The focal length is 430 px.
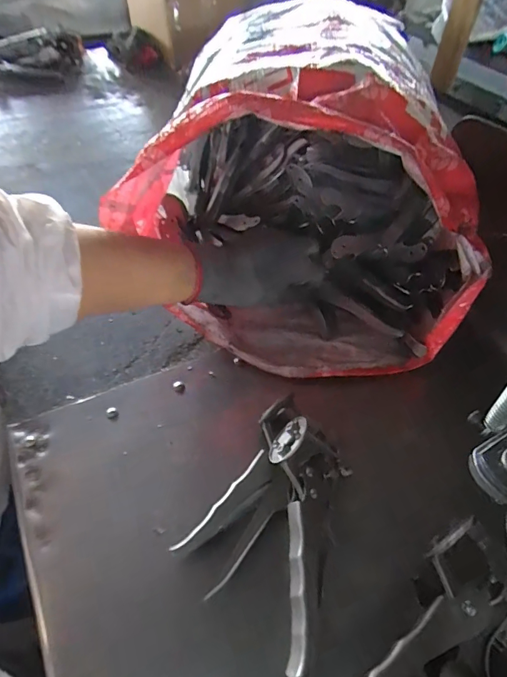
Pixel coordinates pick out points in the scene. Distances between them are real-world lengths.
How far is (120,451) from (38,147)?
27.75 inches

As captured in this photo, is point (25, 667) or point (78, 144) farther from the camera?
point (78, 144)

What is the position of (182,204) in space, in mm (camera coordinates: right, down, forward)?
(-89, -167, 542)

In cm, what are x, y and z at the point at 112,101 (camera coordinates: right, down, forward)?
(-31.6, -53.2, 98.3)

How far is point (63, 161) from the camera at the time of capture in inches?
31.77

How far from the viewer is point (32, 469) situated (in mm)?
379

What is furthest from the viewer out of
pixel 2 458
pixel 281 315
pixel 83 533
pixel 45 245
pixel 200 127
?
pixel 2 458

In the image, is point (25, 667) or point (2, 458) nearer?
point (25, 667)

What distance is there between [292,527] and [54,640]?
18.9cm

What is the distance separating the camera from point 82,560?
33.2 cm

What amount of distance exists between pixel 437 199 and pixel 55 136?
809 millimetres

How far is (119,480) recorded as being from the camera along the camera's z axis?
1.224ft

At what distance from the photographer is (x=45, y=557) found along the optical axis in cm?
33.3

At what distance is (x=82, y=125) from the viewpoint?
926 millimetres

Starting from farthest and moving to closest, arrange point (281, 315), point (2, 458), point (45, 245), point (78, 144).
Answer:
point (2, 458) → point (78, 144) → point (281, 315) → point (45, 245)

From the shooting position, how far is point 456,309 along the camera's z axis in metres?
0.39

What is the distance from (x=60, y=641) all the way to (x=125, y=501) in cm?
10.2

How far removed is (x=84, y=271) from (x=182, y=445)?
0.585 ft

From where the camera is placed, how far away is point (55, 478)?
0.37 metres

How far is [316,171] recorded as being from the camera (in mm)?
445

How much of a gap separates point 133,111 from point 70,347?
2.127 feet

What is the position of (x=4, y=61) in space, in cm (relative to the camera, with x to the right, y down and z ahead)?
(-65.6, -72.8, 116.2)

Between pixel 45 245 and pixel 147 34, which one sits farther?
pixel 147 34
